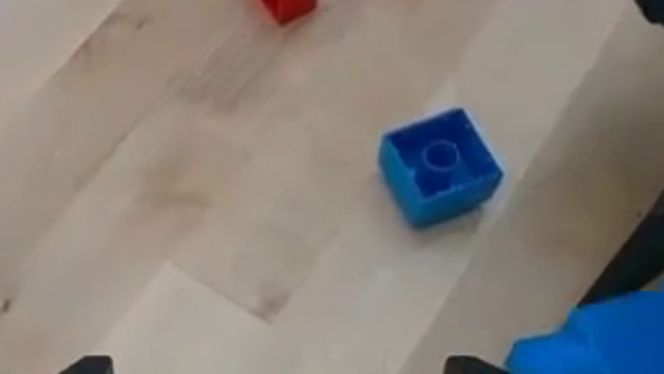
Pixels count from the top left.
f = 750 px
### Can you tell how far pixel (303, 121) is from the camera?
(A) 7 cm
(B) 31 cm
(C) 15 cm
(D) 66 cm
B

### How far apart, point to point, are pixel (303, 17) and pixel (303, 121)?
(A) 5 cm
(B) 3 cm
(C) 10 cm
A

### Check if pixel (400, 292) is closer to camera than pixel (303, 17).
(A) No
(B) Yes
B

### depth from camera for pixel (296, 79)
(A) 20 cm
(B) 32 cm
(C) 12 cm
(D) 7 cm
B

### Pixel (589, 298) — depth?
(A) 10 cm
(B) 26 cm
(C) 16 cm
B

### What distance is there between pixel (400, 292) and pixel (296, 79)?
(A) 10 cm
(B) 17 cm
A

### How far into the scene is pixel (303, 298), counting from the camera?
(A) 27 cm
(B) 47 cm
(C) 83 cm
A

